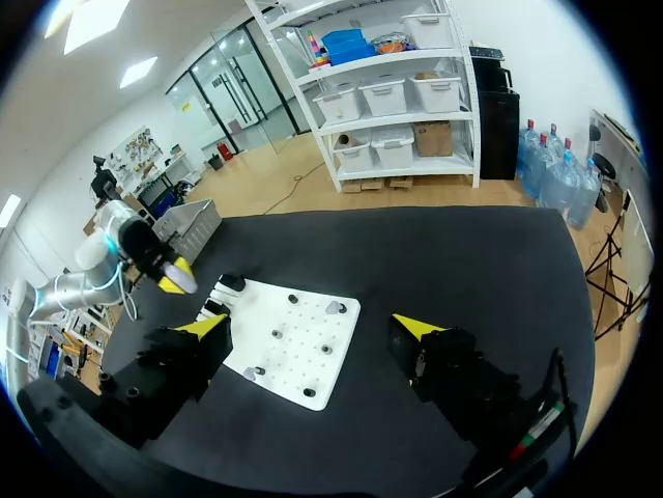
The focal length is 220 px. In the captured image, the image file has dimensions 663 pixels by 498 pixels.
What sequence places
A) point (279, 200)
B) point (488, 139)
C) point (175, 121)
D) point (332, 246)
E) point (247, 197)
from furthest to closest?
point (175, 121), point (247, 197), point (279, 200), point (488, 139), point (332, 246)

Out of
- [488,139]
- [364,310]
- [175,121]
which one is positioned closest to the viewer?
[364,310]

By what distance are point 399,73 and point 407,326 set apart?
6.100 feet

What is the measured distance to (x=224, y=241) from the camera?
0.539 metres

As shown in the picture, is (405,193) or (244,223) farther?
(405,193)

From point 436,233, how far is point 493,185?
1.521 m

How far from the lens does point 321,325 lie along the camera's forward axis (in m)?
0.284

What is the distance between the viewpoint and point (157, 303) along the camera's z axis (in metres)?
0.472

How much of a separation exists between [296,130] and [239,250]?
140.42 inches

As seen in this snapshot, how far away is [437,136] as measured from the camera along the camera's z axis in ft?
4.201

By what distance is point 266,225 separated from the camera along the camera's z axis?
0.508m

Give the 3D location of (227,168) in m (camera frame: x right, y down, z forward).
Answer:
(-1.714, -1.388, 3.731)

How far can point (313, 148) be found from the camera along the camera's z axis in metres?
2.773

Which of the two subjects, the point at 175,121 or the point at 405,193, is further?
the point at 175,121

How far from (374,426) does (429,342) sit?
7.74 inches

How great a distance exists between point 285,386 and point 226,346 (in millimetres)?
199

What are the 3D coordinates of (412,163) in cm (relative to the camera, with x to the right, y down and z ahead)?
(69.6, -58.0, 143.8)

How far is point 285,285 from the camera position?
1.190 ft

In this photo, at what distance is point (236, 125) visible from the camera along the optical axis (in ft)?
12.043

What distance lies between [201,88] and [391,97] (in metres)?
3.985

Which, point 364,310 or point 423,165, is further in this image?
point 423,165

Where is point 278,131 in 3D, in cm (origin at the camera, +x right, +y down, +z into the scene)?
(-71.1, -196.5, 349.5)

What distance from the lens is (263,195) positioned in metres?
2.366
